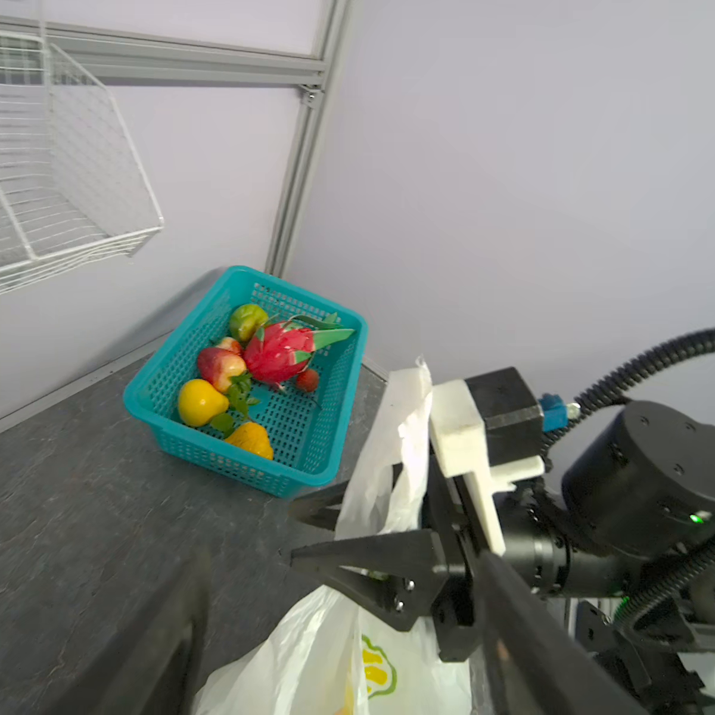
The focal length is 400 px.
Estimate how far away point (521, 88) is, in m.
0.56
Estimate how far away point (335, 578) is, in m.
0.22
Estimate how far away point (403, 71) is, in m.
0.63
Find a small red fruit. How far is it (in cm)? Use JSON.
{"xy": [307, 381], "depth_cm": 67.4}
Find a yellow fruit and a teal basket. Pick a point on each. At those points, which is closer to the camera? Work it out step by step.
Yellow fruit: at (204, 403), depth ≈ 55.2 cm
Teal basket: at (303, 420), depth ≈ 64.5 cm
Depths: 55.2 < 64.5
Closer to the camera: yellow fruit
